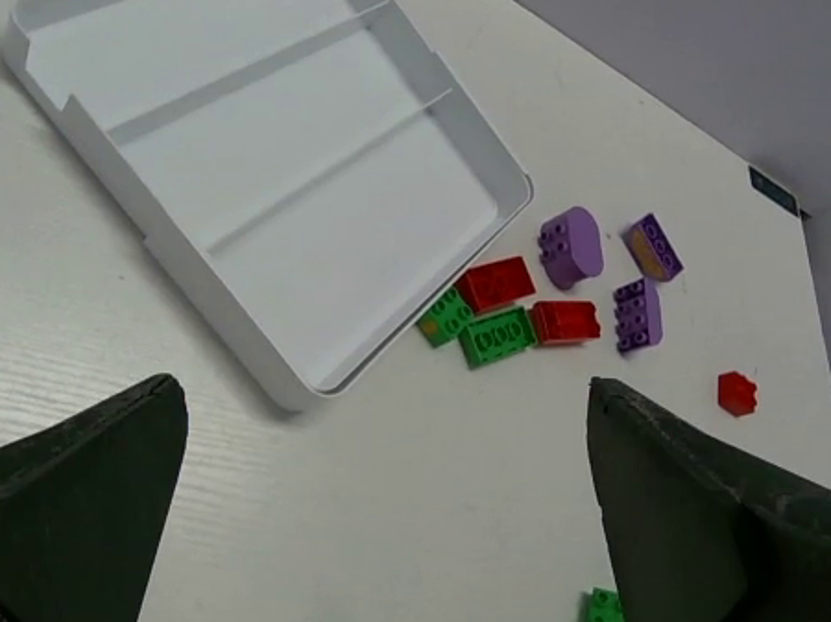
Input: If grasping right here misses the green lego near <503, 333>, was the gripper too far to the left or right in the camera view?
Output: left
Input: If a plan requires the green lego near <503, 333> to be left of the gripper in the camera view, is that requirement met?
Output: no
